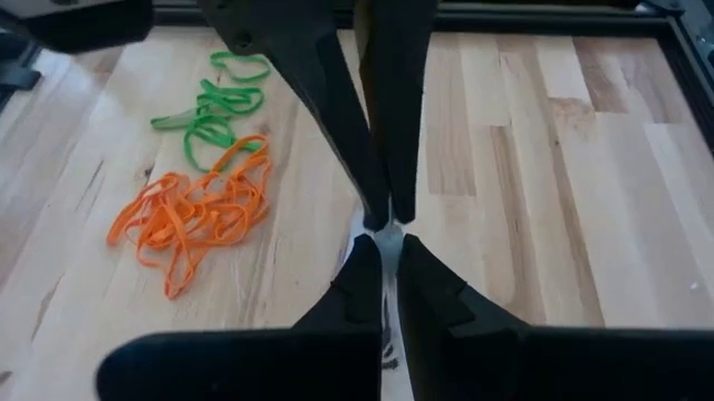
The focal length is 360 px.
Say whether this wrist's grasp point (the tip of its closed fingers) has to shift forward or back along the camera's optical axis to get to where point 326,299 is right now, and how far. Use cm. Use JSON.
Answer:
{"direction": "back", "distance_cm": 3.9}

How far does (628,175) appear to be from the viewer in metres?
0.332

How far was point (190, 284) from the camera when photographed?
0.964 feet

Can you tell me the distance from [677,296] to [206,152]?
42.0cm

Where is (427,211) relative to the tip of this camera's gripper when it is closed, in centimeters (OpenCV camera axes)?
(5.1, -0.7, 21.0)

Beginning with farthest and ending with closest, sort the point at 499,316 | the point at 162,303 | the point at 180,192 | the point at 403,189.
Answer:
the point at 180,192 > the point at 162,303 > the point at 403,189 > the point at 499,316

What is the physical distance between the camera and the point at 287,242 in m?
0.309

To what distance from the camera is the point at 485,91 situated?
382 millimetres

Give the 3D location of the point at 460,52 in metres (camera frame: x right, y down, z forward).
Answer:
(0.116, -0.164, 0.409)

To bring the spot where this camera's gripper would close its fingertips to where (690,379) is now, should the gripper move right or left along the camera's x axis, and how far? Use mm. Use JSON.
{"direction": "right", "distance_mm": 24}

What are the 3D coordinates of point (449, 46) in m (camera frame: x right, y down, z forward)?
(0.105, -0.174, 0.414)

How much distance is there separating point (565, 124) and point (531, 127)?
3.5 centimetres

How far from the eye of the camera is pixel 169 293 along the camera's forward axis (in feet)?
0.951

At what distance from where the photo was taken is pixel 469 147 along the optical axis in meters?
0.350

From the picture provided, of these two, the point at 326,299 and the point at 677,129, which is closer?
the point at 326,299

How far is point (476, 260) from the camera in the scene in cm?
29.9

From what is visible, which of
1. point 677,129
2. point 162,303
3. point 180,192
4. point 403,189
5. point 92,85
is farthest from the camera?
point 92,85

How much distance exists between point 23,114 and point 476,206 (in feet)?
1.540

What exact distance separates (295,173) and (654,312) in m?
0.314

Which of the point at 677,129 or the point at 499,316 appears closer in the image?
the point at 499,316

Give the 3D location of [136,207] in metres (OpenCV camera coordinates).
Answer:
(-0.192, 0.008, 0.315)

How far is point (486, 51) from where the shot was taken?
40.9cm

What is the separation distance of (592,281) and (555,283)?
31 mm

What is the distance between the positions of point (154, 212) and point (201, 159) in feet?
0.216

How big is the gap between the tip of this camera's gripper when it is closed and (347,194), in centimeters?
22.2

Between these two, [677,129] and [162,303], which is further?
[677,129]

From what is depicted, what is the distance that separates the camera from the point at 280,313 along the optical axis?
0.282 metres
